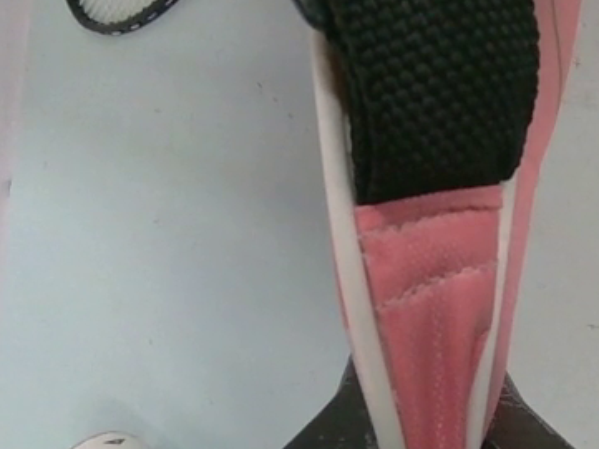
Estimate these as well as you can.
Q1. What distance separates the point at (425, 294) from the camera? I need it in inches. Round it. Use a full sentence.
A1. The point at (425, 294) lies at roughly 3 in from the camera.

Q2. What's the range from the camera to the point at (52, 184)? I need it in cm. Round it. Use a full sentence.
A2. Along the camera's viewing axis, the point at (52, 184) is 57 cm out.

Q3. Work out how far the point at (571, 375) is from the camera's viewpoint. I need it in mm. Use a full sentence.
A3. Seen from the camera, the point at (571, 375) lies at a depth of 256 mm.

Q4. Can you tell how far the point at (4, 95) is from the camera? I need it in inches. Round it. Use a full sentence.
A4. Measured from the camera, the point at (4, 95) is 25 in away.

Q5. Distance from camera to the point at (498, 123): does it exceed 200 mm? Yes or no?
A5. no

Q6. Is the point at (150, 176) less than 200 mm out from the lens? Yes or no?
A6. no

